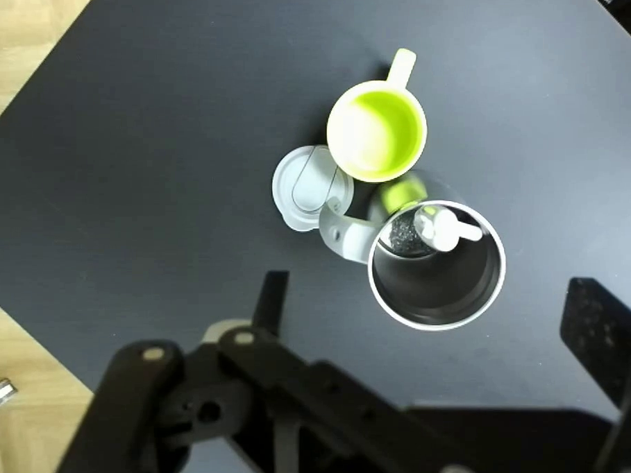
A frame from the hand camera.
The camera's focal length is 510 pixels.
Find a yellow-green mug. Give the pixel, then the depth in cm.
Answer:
<376, 131>, 51.4 centimeters
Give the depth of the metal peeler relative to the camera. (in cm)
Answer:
I can't spot any metal peeler.
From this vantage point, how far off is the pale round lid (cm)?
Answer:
about 53.6 centimeters
